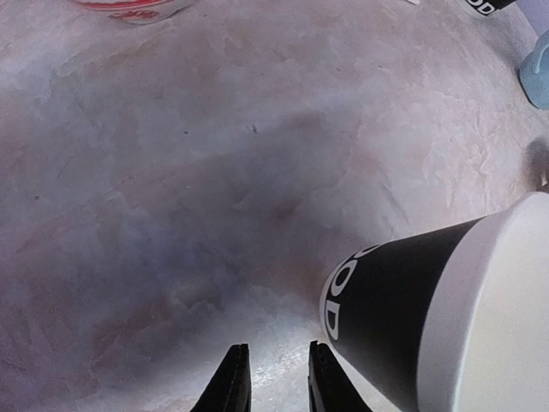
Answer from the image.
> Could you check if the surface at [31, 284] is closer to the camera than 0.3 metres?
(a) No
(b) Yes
b
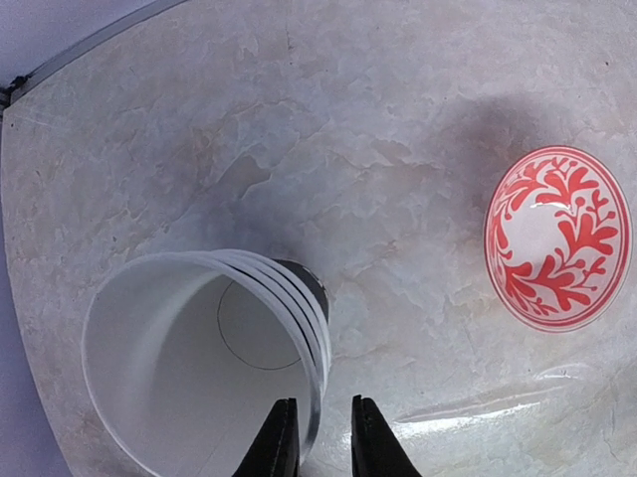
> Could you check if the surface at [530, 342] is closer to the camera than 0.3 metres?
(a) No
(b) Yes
b
